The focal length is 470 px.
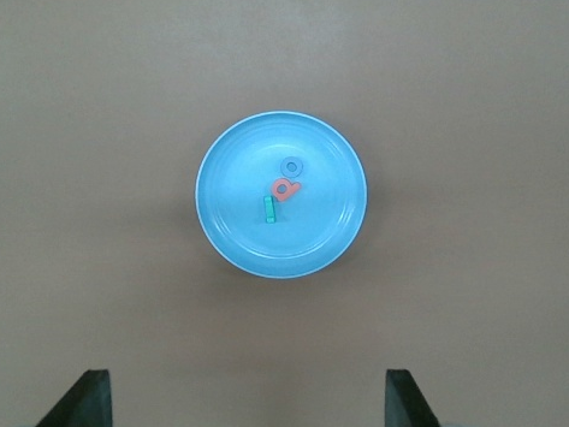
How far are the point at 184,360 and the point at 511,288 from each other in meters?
0.430

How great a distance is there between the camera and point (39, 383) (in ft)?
2.003

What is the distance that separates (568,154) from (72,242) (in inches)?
24.02

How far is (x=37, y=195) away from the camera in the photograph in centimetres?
55.4

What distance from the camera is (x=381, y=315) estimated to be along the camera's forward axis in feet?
1.966

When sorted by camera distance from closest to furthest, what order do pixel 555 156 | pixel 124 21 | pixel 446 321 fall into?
pixel 124 21 < pixel 555 156 < pixel 446 321

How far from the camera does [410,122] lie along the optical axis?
1.788ft

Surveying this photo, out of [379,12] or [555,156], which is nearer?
[379,12]

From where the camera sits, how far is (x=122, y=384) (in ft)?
2.010

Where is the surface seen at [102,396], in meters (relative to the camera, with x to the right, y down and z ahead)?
(-0.057, 0.057, 0.146)

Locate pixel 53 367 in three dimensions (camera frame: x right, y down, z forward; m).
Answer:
(-0.302, 0.201, 0.606)

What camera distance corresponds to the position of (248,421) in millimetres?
630

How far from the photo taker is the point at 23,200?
0.555 m

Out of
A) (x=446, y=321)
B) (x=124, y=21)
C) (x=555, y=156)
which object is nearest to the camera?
(x=124, y=21)

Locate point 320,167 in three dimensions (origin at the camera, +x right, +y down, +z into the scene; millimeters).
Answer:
(42, -54, 548)

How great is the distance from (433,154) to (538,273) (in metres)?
0.208

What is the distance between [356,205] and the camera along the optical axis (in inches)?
21.51

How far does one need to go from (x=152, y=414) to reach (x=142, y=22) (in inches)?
19.52

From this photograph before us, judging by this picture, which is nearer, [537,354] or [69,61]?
[69,61]

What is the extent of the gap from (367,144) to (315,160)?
0.211 feet

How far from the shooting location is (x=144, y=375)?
61.1 cm

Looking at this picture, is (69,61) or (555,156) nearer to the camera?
(69,61)

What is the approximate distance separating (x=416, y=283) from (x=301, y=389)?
206 mm
